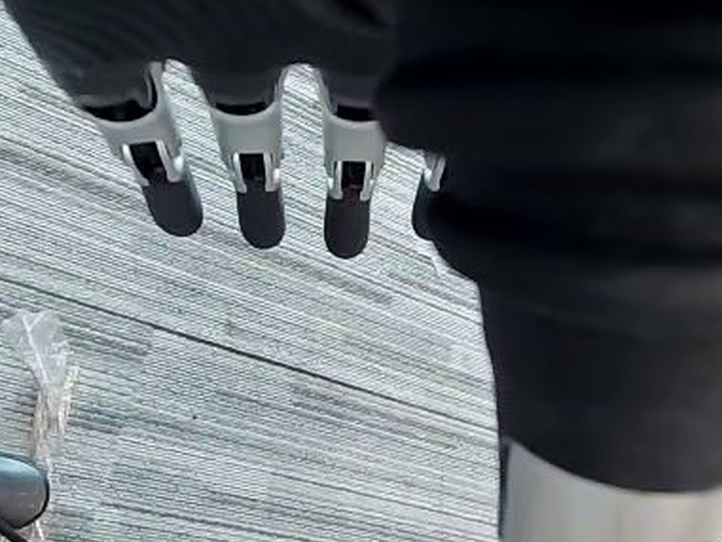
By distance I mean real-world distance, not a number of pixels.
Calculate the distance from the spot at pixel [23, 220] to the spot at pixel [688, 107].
About 23.2 in

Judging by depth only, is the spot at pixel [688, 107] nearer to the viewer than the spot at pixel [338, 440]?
Yep

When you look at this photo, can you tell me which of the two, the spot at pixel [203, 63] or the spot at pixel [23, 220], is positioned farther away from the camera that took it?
The spot at pixel [23, 220]

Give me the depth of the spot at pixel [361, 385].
About 25.6 in

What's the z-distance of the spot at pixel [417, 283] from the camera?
About 28.1 in

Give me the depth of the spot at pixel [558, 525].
About 2.5 in

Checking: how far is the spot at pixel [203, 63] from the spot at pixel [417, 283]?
About 25.2 in

